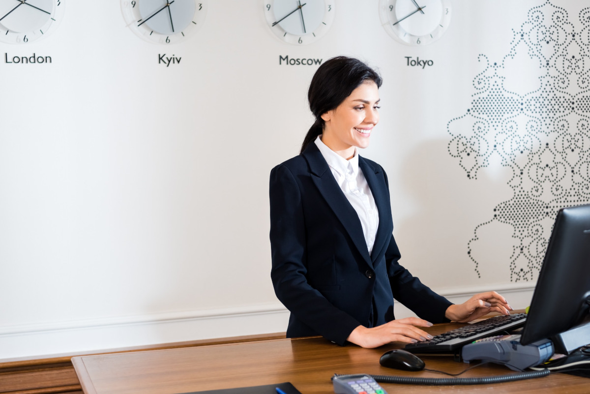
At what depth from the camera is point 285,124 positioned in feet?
10.3

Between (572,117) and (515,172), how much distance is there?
532mm

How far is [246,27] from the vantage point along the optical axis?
119 inches

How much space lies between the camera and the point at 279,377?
1274 mm

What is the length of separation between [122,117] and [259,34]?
866 mm

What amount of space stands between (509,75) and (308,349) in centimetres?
257

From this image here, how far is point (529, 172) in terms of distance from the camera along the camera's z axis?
350 cm

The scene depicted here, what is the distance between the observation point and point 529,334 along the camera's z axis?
1.17 m

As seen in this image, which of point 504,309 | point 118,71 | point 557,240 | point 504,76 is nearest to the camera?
point 557,240

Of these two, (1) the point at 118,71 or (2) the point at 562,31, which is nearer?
(1) the point at 118,71

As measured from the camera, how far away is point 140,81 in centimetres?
289

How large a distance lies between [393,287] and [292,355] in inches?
26.6

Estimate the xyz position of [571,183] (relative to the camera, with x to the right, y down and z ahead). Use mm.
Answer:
(1775, -85, 3564)

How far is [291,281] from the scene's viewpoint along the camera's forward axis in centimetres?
169

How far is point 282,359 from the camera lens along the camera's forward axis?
1427 millimetres

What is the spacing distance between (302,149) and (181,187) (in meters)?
1.16

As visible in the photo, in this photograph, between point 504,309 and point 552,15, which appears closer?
point 504,309

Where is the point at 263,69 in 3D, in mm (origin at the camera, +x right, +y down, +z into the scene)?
(-175, -707, 3072)

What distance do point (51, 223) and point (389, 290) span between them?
1805mm

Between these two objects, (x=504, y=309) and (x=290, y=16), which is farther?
(x=290, y=16)

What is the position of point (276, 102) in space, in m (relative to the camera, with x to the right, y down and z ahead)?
(-0.11, -0.53, 3.11)

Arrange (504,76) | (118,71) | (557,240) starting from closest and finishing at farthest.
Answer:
1. (557,240)
2. (118,71)
3. (504,76)

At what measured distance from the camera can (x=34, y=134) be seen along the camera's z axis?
2777 mm
